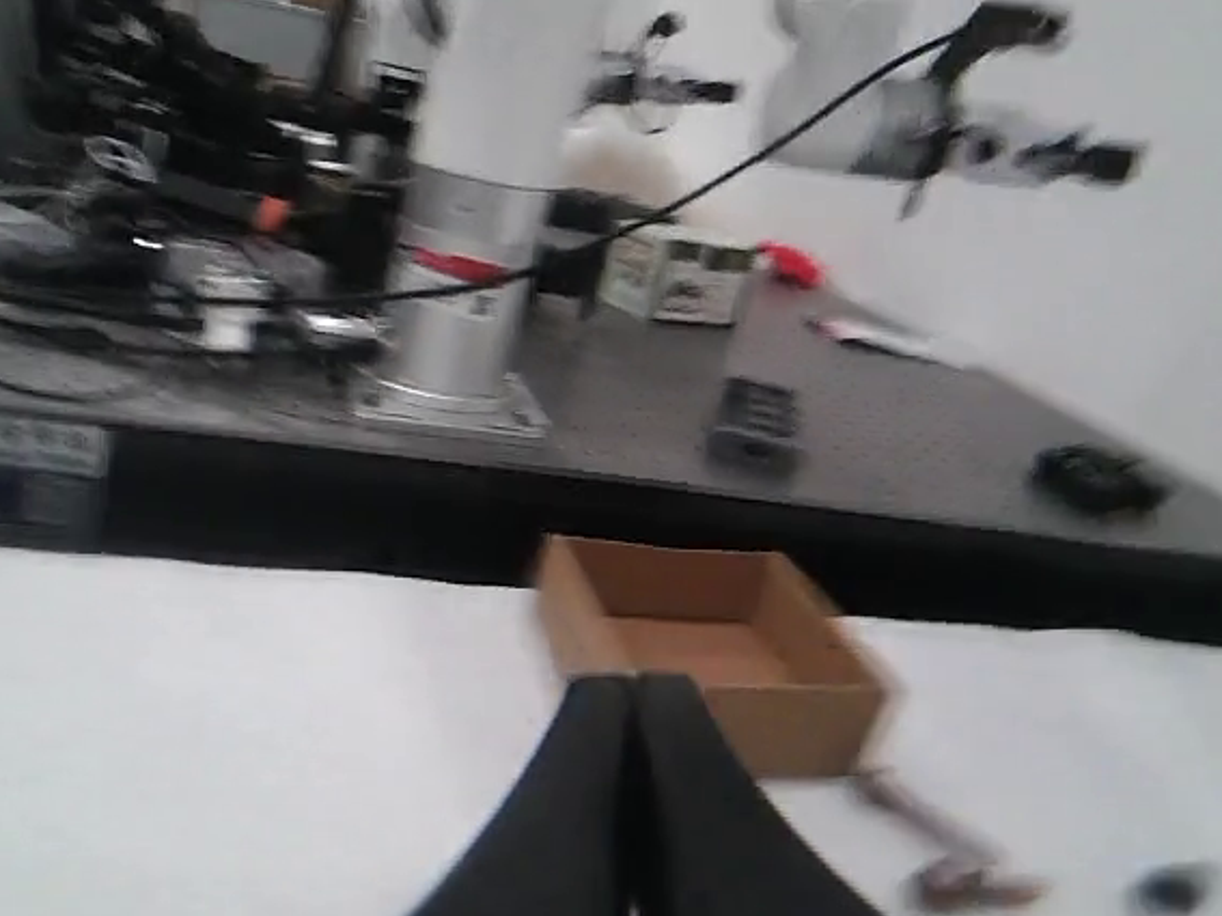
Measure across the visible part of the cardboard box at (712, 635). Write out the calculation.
Physical size ≈ 19.8 cm
Endpoints: (545, 549), (878, 722)
Size in pixels = √((878 − 545)² + (722 − 549)²) = 375 px
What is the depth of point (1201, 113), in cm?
114.2
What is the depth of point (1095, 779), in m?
0.58
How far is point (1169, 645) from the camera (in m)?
0.77
